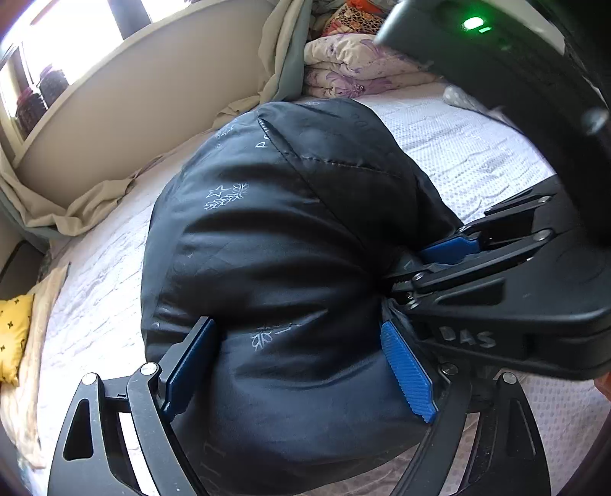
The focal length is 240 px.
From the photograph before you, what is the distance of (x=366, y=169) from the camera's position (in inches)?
4.90

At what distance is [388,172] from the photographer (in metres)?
0.127

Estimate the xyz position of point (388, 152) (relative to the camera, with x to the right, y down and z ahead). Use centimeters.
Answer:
(5.8, -6.9, 13.3)

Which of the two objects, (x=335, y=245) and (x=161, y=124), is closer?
(x=335, y=245)

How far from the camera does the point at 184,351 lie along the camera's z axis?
76 millimetres

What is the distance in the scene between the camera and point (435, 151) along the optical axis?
0.881 feet

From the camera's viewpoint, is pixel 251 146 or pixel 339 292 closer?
pixel 339 292

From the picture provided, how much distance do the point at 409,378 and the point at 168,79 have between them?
97.5 centimetres

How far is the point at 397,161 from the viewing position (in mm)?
132

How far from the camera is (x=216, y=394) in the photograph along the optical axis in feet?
0.275

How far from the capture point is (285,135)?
5.36 inches

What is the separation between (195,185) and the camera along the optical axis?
0.134 m

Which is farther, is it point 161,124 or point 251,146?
point 161,124

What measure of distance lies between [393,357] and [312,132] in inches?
5.24

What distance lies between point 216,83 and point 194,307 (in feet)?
2.965

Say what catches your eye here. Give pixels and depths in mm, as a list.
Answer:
- black jacket [290,244]: 109 mm

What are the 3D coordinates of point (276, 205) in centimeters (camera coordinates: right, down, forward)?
(-1.0, -2.6, 11.4)

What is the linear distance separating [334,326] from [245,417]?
0.176 feet
